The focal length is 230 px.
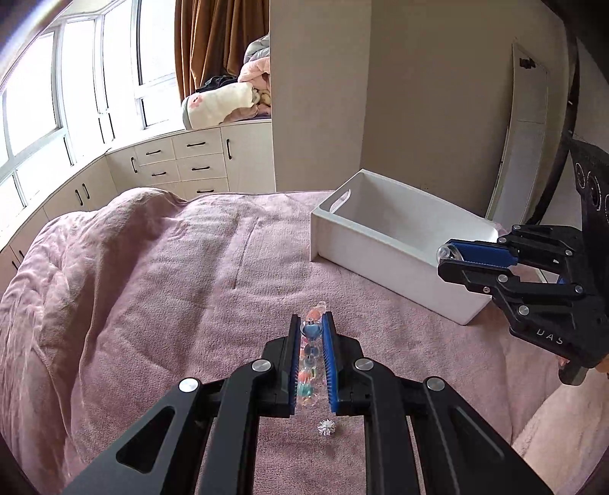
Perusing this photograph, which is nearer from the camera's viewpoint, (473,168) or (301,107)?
(301,107)

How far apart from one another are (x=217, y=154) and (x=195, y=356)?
131.0 centimetres

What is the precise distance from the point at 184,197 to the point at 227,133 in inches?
23.48

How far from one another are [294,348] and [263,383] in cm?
2.4

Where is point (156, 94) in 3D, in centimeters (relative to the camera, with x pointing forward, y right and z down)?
(136.4, -136.8, -153.3)

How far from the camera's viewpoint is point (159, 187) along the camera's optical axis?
1388mm

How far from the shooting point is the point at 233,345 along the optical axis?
0.959ft

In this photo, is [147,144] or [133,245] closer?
[133,245]

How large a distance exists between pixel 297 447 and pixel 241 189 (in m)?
1.459

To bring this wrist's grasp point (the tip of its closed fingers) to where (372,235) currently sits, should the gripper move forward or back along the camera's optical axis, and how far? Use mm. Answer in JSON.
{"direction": "forward", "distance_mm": 161}

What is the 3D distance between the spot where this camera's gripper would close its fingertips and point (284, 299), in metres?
0.214

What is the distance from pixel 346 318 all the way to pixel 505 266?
8.93 inches

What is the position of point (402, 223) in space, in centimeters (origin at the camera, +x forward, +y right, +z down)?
(43.2, 18.9, -7.9)

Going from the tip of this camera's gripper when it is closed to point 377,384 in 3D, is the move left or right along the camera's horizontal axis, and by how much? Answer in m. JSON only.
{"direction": "right", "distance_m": 0.024}

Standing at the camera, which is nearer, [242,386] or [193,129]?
[242,386]

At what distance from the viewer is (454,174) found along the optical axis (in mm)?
1021

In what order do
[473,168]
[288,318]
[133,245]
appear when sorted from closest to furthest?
[288,318] < [133,245] < [473,168]

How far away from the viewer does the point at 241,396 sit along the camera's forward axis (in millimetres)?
63

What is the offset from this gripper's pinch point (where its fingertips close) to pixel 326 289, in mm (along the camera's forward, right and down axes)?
(218, 29, 5)

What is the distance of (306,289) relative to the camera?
352mm

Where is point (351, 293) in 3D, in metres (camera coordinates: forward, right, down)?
(0.345, 0.067, 0.045)

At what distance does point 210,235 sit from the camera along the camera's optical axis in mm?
430

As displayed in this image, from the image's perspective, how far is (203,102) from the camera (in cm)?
99.0

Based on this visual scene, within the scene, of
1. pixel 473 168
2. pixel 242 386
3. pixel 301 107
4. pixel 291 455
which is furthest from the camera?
pixel 473 168

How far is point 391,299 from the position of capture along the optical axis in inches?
13.20

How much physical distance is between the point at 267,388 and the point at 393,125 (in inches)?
43.56

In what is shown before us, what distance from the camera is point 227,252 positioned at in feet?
1.339
